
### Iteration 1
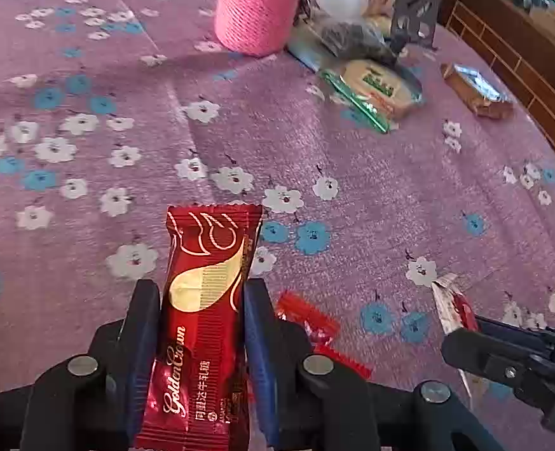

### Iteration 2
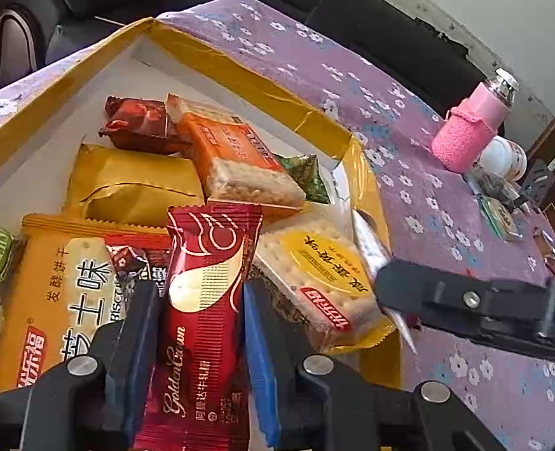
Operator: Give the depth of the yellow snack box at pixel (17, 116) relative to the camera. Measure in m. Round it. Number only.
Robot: 0.15
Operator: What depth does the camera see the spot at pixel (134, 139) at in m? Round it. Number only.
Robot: 0.20
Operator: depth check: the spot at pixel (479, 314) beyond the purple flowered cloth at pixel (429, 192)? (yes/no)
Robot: no
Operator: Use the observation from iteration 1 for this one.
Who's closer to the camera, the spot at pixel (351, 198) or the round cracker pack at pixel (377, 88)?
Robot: spot at pixel (351, 198)
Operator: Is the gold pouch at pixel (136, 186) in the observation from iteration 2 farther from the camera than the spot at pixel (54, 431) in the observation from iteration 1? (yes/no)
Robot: yes
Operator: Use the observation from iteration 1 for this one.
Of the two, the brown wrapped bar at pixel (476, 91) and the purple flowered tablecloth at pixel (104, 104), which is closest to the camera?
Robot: purple flowered tablecloth
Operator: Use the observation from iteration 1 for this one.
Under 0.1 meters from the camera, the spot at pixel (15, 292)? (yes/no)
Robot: no
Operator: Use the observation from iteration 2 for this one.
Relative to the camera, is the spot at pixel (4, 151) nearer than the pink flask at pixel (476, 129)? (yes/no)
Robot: yes
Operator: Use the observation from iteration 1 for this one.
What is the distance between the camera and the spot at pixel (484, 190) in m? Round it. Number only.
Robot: 0.33
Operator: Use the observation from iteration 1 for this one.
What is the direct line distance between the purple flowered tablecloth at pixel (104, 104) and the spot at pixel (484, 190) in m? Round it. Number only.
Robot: 0.33
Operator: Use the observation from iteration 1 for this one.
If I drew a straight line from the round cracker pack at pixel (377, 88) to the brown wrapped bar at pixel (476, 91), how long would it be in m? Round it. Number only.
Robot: 0.16
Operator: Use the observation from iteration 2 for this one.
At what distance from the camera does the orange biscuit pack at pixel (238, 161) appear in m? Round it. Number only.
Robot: 0.23
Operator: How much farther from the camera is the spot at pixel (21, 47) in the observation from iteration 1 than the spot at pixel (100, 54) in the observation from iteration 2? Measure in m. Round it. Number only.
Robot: 0.06
